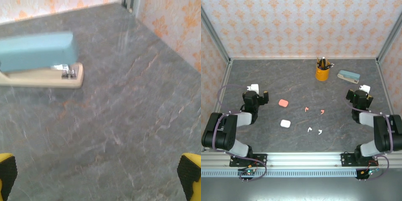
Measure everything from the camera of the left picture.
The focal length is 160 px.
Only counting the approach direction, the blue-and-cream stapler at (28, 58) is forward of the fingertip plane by 13.4 centimeters.
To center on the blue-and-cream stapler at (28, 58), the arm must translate left.
